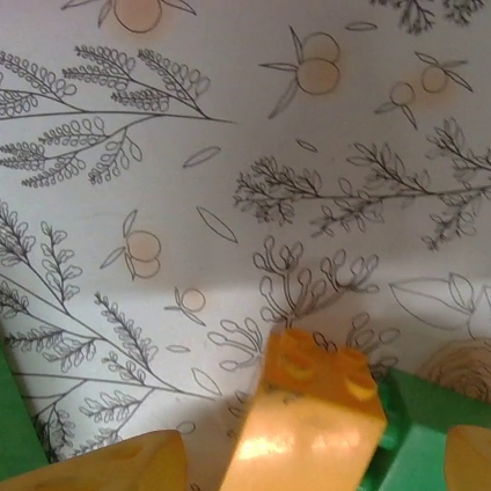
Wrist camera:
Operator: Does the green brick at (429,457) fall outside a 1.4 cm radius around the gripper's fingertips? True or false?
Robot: true
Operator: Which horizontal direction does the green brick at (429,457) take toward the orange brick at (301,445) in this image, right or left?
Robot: left
